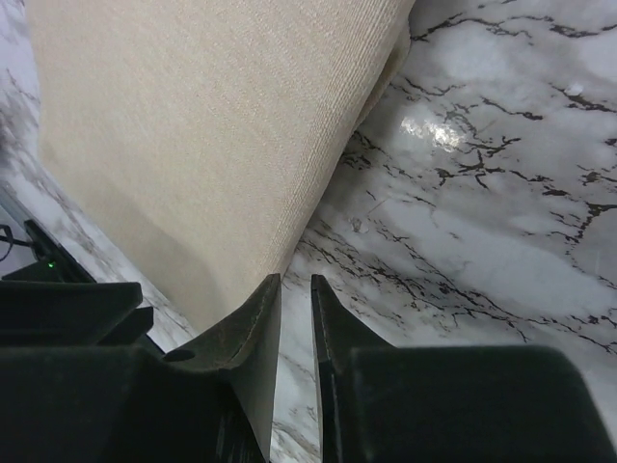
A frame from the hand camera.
Between pixel (577, 117) and pixel (497, 279), what's closest to the camera?
Answer:
pixel (577, 117)
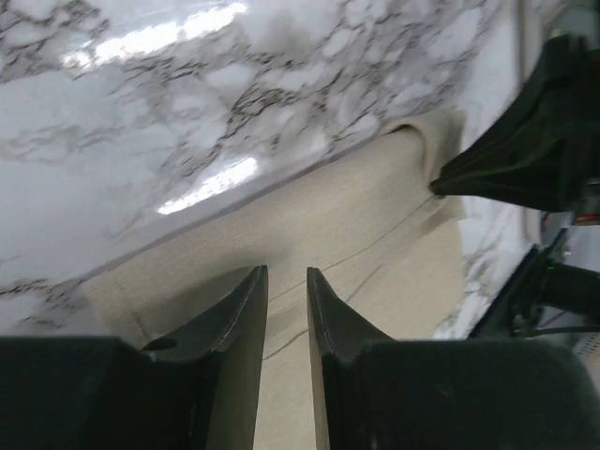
Between pixel (491, 171) and pixel (443, 324), what's closest to the camera?
Answer:
pixel (491, 171)
